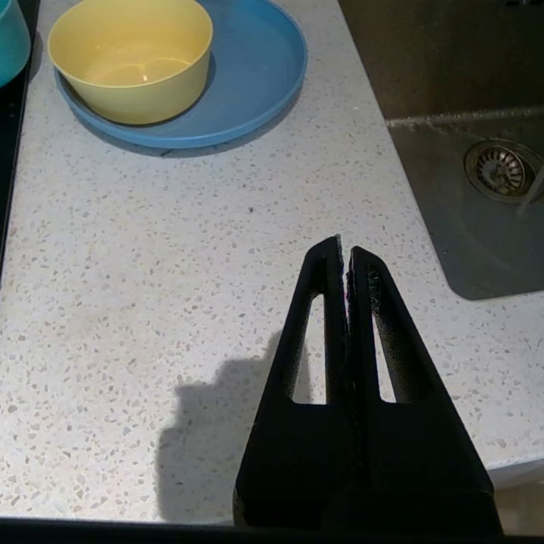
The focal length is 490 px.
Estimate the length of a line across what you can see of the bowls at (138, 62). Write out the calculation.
Actual size ≈ 11.2 cm
Endpoints: (52, 62), (208, 62)
Size in pixels = 208 - 52 = 156 px
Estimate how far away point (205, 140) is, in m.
0.349
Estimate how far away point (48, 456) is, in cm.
25.4
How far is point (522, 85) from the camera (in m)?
0.675
